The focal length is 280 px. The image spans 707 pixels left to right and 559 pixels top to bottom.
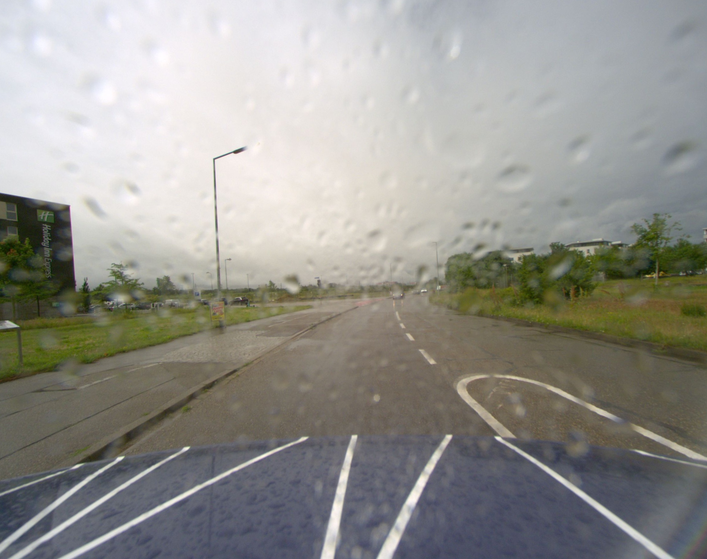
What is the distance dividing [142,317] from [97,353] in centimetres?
2112

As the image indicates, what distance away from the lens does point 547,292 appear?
1504 cm

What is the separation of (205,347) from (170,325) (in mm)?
10395

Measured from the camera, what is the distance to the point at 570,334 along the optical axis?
8.96 metres

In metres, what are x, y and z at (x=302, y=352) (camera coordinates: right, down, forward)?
(-1.47, 2.11, 7.93)

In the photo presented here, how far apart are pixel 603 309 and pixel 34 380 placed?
18.3 meters

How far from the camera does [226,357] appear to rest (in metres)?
7.43

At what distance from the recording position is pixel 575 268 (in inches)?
663

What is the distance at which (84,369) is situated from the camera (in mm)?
6457

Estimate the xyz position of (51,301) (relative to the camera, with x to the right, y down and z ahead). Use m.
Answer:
(-38.20, 2.82, 35.52)

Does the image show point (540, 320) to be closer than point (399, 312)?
Yes

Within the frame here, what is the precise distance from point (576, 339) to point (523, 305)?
7745 mm

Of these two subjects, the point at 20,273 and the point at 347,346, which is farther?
the point at 20,273

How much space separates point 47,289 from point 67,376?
42833 mm

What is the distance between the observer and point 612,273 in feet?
243

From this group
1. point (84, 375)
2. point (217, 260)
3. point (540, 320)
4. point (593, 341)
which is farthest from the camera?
point (217, 260)

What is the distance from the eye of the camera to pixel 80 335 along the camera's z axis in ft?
46.3

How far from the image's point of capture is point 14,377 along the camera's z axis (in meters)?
5.55

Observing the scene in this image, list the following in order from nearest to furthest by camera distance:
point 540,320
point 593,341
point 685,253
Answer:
point 593,341 < point 540,320 < point 685,253

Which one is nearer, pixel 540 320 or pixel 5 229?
pixel 540 320

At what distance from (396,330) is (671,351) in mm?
7368

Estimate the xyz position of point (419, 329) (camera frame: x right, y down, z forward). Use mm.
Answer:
(2772, 2102, 11679)

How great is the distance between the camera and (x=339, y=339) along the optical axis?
10001 mm
